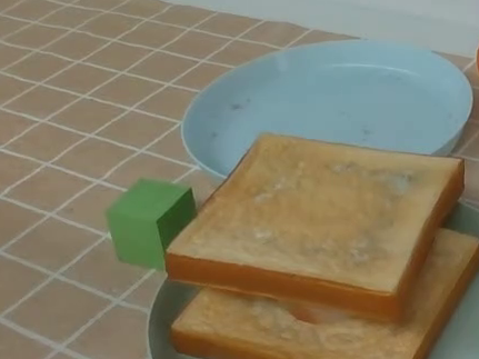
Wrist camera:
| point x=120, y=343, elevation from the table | 0.0 centimeters |
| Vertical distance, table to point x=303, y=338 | 2.0 centimeters |
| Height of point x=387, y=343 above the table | 1.8 centimeters |
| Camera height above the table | 33.7 centimeters |
